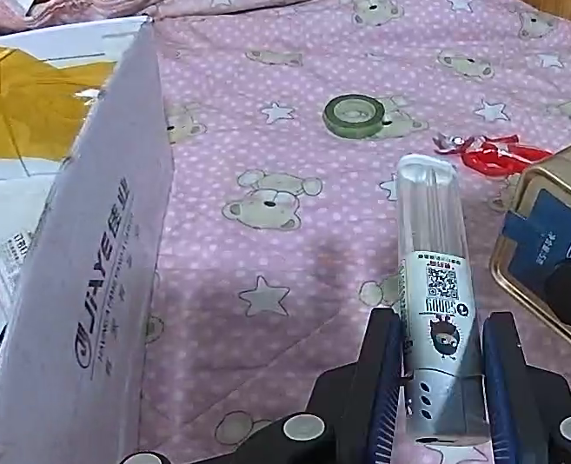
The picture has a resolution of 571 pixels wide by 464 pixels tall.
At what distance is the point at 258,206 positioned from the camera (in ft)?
1.180

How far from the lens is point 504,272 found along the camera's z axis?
0.155 m

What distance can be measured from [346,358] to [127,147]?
159 mm

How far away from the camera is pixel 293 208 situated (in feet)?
1.169

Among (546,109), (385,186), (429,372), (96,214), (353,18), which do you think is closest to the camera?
(429,372)

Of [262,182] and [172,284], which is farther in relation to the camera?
[262,182]

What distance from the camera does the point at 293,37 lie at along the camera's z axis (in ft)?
1.634

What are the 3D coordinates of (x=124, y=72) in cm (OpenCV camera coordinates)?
(-8.8, -7.9, 26.4)

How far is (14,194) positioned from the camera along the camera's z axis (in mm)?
380

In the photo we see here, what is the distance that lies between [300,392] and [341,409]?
0.180 meters

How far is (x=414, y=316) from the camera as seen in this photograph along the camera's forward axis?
0.120 metres

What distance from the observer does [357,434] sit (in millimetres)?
82

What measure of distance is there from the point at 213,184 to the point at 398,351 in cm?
28.5

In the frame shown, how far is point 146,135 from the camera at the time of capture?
309mm

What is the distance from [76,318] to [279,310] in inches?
5.08

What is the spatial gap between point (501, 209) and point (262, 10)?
1.127 feet

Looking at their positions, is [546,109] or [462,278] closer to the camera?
[462,278]

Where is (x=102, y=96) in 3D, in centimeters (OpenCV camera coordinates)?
(-8.9, -6.0, 23.7)

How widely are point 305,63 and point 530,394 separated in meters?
0.425

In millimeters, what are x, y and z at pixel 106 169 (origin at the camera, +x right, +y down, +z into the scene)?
(-87, -28, 244)

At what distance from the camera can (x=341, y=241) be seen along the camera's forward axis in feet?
1.094

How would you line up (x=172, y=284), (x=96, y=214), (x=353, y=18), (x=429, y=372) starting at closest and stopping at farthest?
(x=429, y=372), (x=96, y=214), (x=172, y=284), (x=353, y=18)

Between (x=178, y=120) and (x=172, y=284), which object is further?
(x=178, y=120)
